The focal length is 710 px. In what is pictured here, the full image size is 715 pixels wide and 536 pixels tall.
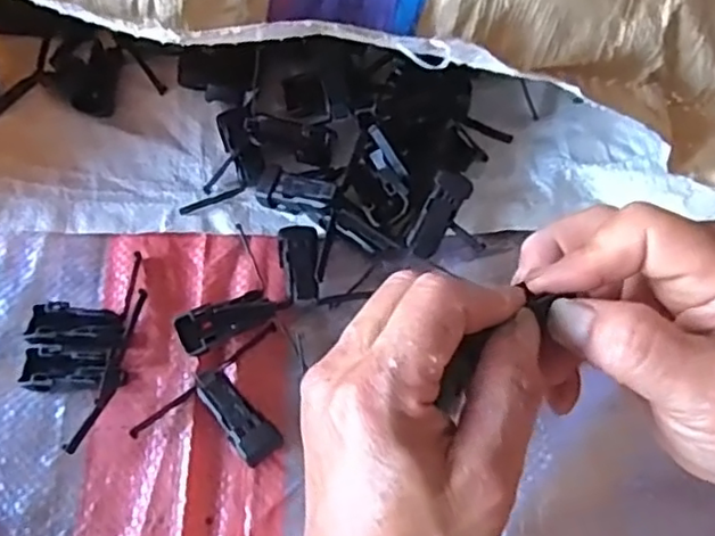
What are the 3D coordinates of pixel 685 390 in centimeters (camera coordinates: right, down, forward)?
(10.4, 3.9, 22.6)

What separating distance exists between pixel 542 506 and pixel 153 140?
279mm

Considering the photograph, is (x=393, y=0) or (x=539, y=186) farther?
(x=539, y=186)

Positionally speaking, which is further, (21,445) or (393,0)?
(21,445)

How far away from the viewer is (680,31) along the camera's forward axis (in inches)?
12.48

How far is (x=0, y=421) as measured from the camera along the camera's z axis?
1.091 feet

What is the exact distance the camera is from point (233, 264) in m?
0.367

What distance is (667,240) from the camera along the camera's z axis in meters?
0.238

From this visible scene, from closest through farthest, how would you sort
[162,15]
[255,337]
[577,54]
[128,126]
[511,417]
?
[511,417], [162,15], [577,54], [255,337], [128,126]

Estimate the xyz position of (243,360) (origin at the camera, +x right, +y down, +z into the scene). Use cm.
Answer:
(-5.7, 4.6, 34.5)

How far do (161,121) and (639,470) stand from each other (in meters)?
0.307

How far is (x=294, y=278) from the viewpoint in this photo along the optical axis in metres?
0.346

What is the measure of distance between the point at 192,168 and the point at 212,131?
0.083ft

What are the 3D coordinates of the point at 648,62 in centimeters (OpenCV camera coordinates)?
(12.9, -9.1, 31.8)

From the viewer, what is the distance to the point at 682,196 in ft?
1.219

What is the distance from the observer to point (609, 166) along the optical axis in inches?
15.12

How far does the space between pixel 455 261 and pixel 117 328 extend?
17.4 centimetres

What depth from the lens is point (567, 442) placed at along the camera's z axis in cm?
32.5

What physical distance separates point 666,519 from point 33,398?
0.984ft

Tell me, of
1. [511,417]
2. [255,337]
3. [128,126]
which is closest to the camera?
[511,417]

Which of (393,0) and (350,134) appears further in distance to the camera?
(350,134)

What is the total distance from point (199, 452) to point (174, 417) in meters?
0.021

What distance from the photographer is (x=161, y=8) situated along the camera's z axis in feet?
0.858
